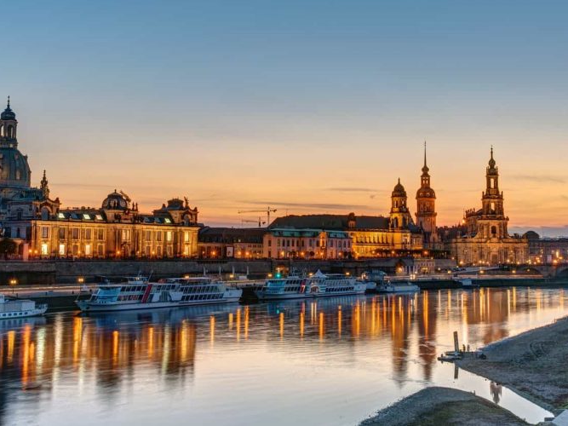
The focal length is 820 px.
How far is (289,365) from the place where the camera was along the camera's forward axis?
168 feet

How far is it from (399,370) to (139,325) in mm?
33183

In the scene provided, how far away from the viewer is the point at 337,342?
63.7 meters

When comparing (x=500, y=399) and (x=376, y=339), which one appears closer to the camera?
(x=500, y=399)

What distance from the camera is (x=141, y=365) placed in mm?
50580

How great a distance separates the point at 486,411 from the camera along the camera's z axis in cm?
3523

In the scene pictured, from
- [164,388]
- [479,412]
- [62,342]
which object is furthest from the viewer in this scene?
[62,342]

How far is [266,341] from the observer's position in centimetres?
6387

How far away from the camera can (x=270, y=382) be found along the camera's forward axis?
4497 centimetres

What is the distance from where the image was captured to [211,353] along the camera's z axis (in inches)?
2224

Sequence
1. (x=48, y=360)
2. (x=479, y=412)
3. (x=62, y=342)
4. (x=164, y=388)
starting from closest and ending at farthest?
1. (x=479, y=412)
2. (x=164, y=388)
3. (x=48, y=360)
4. (x=62, y=342)

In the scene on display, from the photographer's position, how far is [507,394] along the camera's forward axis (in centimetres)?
3974

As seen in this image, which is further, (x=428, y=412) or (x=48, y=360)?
(x=48, y=360)

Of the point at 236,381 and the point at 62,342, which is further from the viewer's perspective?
the point at 62,342

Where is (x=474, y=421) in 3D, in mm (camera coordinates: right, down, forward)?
(7795, 8508, 33468)

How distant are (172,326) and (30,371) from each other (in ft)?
89.2

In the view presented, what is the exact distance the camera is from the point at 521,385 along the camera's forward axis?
136ft

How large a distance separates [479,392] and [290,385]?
998cm

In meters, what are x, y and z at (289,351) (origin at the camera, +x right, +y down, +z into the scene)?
(0.37, 9.71, 57.82)

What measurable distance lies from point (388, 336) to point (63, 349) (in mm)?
25961

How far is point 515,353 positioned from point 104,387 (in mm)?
27008

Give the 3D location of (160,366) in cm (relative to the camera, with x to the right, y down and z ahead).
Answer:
(-746, 930, 5002)

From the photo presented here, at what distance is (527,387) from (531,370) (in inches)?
214
